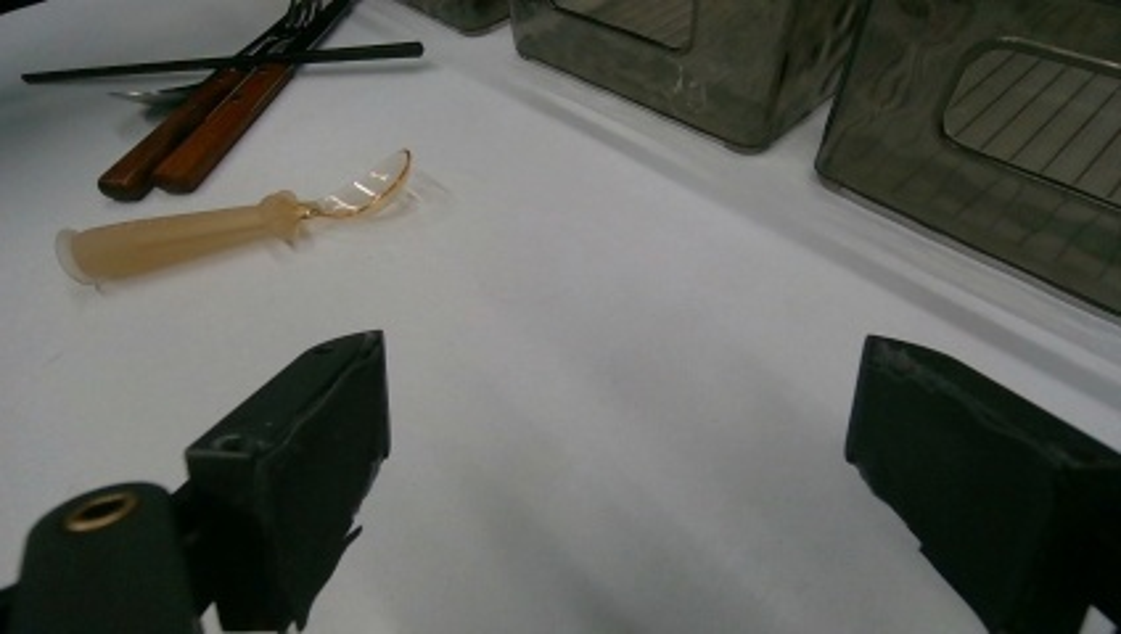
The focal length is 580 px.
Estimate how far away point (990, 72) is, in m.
0.24
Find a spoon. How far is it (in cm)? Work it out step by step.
Position in the image: (115, 252)
Edges: (61, 263), (403, 183)
Size in pixels = √((403 - 61)² + (263 - 183)²) = 351 px
Physical size ≈ 12.3 cm
Depth = focal length × physical size / size in pixels = 580 × 12.3 / 351 = 20.3 cm
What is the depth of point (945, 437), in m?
0.07
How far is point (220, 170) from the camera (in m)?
0.26
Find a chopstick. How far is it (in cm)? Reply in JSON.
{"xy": [405, 48], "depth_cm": 29.7}
